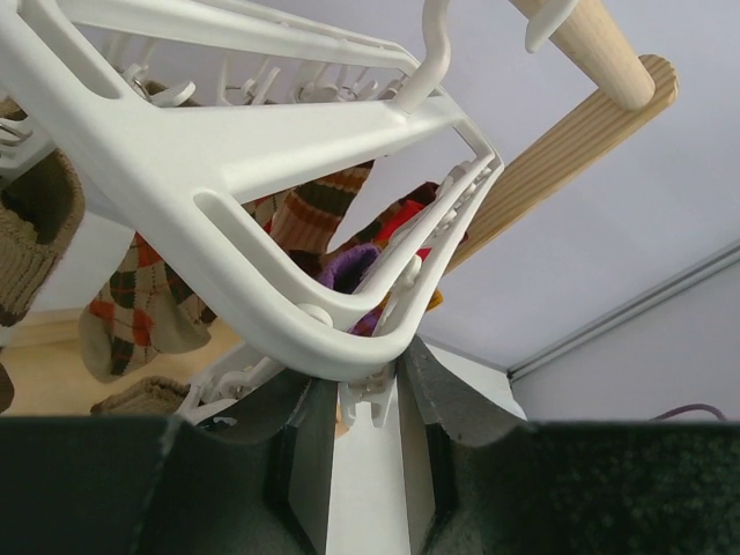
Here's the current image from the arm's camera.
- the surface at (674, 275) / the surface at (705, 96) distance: 43.1 cm
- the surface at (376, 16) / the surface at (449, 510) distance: 56.2 cm
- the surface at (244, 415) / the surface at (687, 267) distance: 104.9 cm
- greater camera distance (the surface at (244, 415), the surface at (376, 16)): The surface at (376, 16)
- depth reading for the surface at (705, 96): 59.8 cm
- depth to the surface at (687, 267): 89.8 cm
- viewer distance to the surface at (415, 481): 9.3 cm
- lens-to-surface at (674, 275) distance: 91.7 cm
